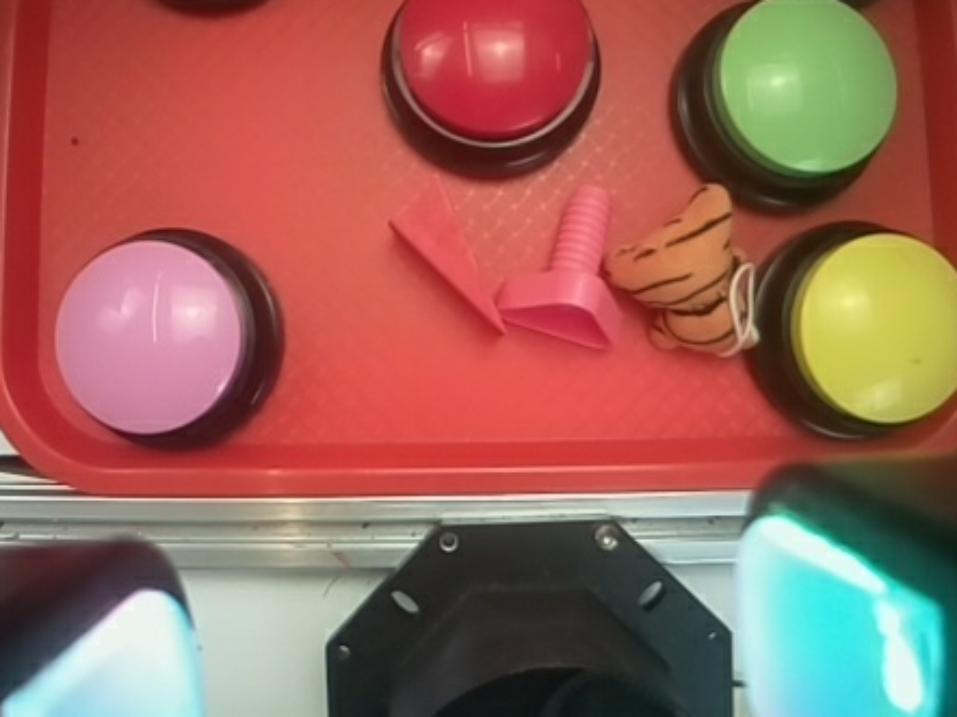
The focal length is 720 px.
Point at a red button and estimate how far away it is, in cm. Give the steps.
Location: (492, 48)
Edges: (388, 46), (594, 46)
Apparent size = 594 - 388 = 206 px
Physical size ≈ 7.6 cm
Distance = focal length * physical size / apparent size = 720 * 7.6 / 206 = 26.6 cm
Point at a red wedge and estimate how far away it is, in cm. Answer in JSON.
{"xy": [451, 256], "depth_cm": 25.9}
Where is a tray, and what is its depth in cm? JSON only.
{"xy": [33, 185], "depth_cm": 28.3}
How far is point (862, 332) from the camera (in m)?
0.257
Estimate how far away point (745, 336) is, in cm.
26.3
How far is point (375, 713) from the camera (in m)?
0.261
